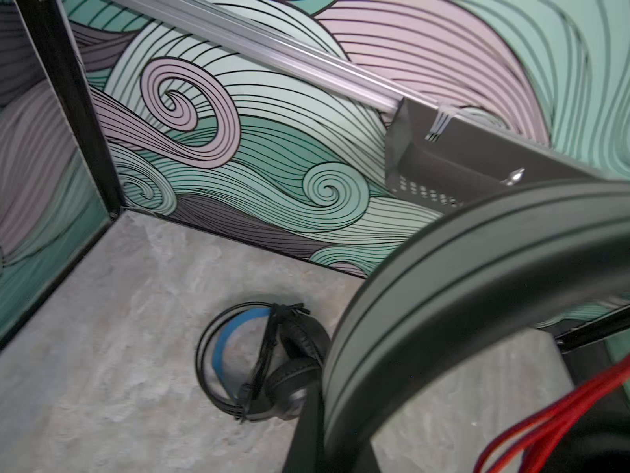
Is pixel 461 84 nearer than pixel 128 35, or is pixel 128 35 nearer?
pixel 461 84

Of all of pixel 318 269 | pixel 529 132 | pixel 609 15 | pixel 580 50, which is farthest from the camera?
pixel 318 269

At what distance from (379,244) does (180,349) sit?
437 mm

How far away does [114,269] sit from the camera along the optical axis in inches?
20.38

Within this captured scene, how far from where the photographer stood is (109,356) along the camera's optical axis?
432 mm

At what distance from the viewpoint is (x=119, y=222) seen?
580 mm

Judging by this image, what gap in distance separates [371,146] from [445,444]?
52.1cm

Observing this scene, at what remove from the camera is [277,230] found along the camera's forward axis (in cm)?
62.0

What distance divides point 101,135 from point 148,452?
50.2cm

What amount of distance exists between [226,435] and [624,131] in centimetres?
71.5

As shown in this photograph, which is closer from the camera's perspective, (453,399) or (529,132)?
(529,132)

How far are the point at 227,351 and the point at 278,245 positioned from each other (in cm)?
25.3

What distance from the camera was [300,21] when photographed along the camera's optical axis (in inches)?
13.77

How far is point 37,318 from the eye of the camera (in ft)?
1.45

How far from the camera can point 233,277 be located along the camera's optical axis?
566 millimetres

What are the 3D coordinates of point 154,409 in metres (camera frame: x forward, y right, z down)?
(0.404, -0.240, 0.244)

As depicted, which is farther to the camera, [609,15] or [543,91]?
[543,91]

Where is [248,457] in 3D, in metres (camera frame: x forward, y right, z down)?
(0.394, -0.098, 0.309)

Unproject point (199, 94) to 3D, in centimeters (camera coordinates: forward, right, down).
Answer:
(44.0, -18.4, -21.2)

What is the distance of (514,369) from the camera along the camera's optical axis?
60.2 centimetres

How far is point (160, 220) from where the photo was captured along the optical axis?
23.89 inches

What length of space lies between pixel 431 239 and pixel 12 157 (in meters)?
0.59

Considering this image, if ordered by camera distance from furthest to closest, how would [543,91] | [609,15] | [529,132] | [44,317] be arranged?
[44,317] > [529,132] > [543,91] > [609,15]
